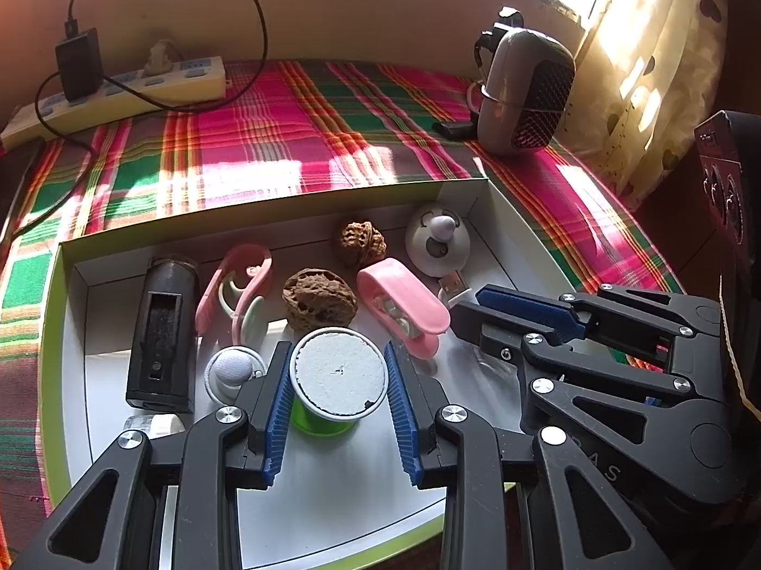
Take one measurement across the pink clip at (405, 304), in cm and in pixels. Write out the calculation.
True size ≈ 2.6 cm
Opposite edges: (384, 325), (424, 286)
Size in pixels = √((424 - 384)² + (325 - 286)²) = 56 px
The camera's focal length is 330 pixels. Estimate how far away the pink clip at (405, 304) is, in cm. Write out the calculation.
Distance = focal length × true size / size in pixels = 330 × 2.6 / 56 = 15.3 cm
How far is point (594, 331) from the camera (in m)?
0.12
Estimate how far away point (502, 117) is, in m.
0.25
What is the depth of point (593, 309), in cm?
11.7
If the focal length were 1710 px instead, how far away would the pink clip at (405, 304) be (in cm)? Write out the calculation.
Distance = focal length × true size / size in pixels = 1710 × 2.6 / 56 = 79.4 cm
